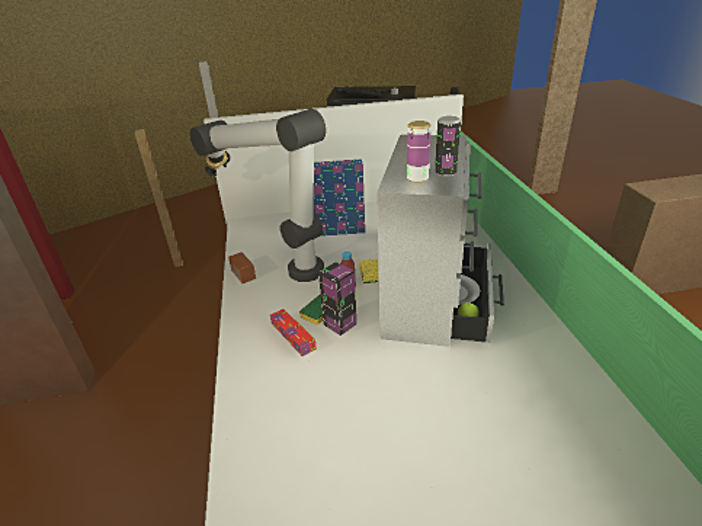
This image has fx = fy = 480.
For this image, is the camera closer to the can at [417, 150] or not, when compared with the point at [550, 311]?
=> Yep
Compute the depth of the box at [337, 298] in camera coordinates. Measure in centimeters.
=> Approximately 130 centimeters.
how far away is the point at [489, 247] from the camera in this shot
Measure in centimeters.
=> It's 152 centimeters away.
